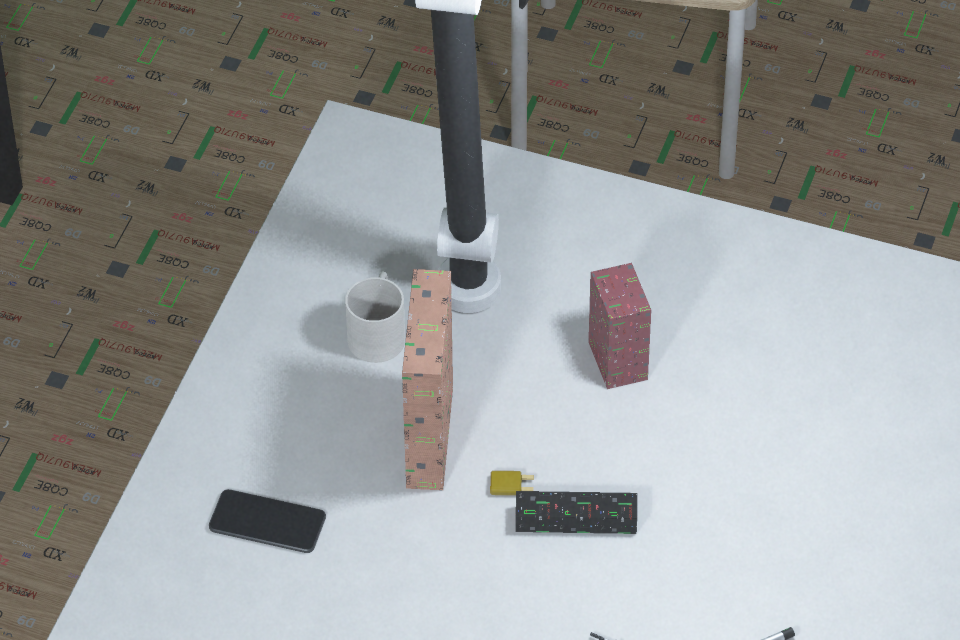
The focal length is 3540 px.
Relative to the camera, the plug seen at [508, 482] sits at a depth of 5.1 meters.
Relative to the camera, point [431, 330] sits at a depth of 5.0 meters.
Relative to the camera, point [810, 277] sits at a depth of 5.4 meters.
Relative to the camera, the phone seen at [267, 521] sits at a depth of 5.1 meters.
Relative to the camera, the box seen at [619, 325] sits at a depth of 5.1 meters.
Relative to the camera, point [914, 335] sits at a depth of 5.3 meters.
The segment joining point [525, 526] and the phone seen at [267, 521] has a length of 0.4 meters.
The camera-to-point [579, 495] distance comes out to 5.1 meters.
